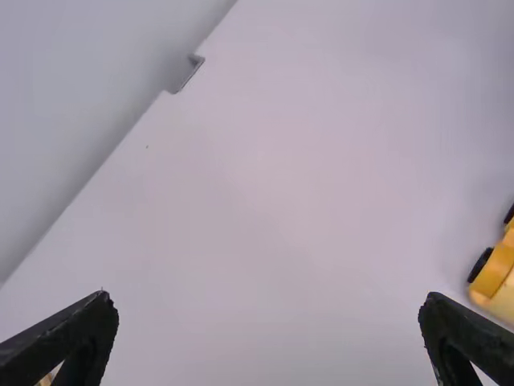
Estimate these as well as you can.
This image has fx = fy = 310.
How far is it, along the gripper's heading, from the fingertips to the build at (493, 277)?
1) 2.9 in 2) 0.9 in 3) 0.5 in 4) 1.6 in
1)
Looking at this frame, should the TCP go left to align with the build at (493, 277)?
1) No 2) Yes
1)
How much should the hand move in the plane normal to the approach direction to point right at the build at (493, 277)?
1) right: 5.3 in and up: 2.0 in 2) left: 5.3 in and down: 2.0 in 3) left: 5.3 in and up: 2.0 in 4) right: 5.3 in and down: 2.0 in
4)
